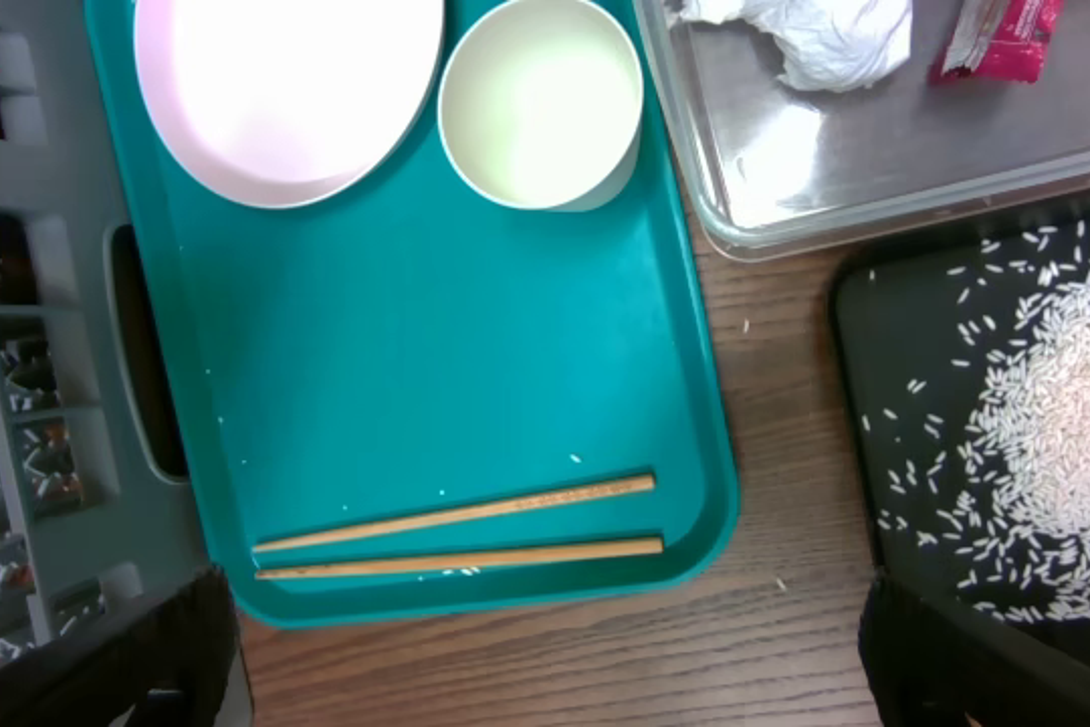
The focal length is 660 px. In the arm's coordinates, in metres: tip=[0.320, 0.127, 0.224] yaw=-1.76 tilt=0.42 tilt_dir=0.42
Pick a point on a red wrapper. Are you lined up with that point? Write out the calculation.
Red wrapper: at (998, 49)
Spot straight below the gripper: (664, 392)
Error right in the image ≈ 0.117 m
Error up in the image ≈ 0.133 m
Image right, in the arm's axes = (cos(yaw), sin(yaw)) = (cos(-1.76), sin(-1.76)) = (-0.188, -0.982)
Image up, in the arm's axes = (-sin(yaw), cos(yaw)) = (0.982, -0.188)
Move = error right × image right + error up × image up = 0.117 × (-0.188, -0.982) + 0.133 × (0.982, -0.188) = (0.109, -0.140) m
Goal = tip + move = (0.320, 0.127) + (0.109, -0.140) = (0.429, -0.013) m
Distance to move = √(0.109² + (-0.140)²) = 0.177 m
Lined up (within 0.02 m)? 0.177 ≥ 0.02, so no
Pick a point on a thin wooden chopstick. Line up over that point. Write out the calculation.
Thin wooden chopstick: at (638, 483)
Spot straight below the gripper: (664, 392)
Error right in the image ≈ -0.011 m
Error up in the image ≈ -0.045 m
Image right, in the arm's axes = (cos(yaw), sin(yaw)) = (cos(-1.76), sin(-1.76)) = (-0.188, -0.982)
Image up, in the arm's axes = (-sin(yaw), cos(yaw)) = (0.982, -0.188)
Move = error right × image right + error up × image up = -0.011 × (-0.188, -0.982) + (-0.045) × (0.982, -0.188) = (-0.042, 0.019) m
Goal = tip + move = (0.320, 0.127) + (-0.042, 0.019) = (0.278, 0.146) m
Distance to move = √((-0.042)² + 0.019²) = 0.046 m
Lined up already (within 0.02 m)? 0.046 ≥ 0.02, so no
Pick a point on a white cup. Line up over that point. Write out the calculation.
White cup: at (543, 83)
Spot straight below the gripper: (664, 392)
Error right in the image ≈ -0.041 m
Error up in the image ≈ 0.123 m
Image right, in the arm's axes = (cos(yaw), sin(yaw)) = (cos(-1.76), sin(-1.76)) = (-0.188, -0.982)
Image up, in the arm's axes = (-sin(yaw), cos(yaw)) = (0.982, -0.188)
Move = error right × image right + error up × image up = -0.041 × (-0.188, -0.982) + 0.123 × (0.982, -0.188) = (0.128, 0.017) m
Goal = tip + move = (0.320, 0.127) + (0.128, 0.017) = (0.448, 0.144) m
Distance to move = √(0.128² + 0.017²) = 0.129 m
Lined up already (within 0.02 m)? 0.129 ≥ 0.02, so no
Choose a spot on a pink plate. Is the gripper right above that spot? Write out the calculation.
Pink plate: at (283, 81)
Spot straight below the gripper: (664, 392)
Error right in the image ≈ -0.208 m
Error up in the image ≈ 0.161 m
Image right, in the arm's axes = (cos(yaw), sin(yaw)) = (cos(-1.76), sin(-1.76)) = (-0.188, -0.982)
Image up, in the arm's axes = (-sin(yaw), cos(yaw)) = (0.982, -0.188)
Move = error right × image right + error up × image up = -0.208 × (-0.188, -0.982) + 0.161 × (0.982, -0.188) = (0.197, 0.174) m
Goal = tip + move = (0.320, 0.127) + (0.197, 0.174) = (0.517, 0.301) m
Distance to move = √(0.197² + 0.174²) = 0.263 m
Lined up (within 0.02 m)? 0.263 ≥ 0.02, so no
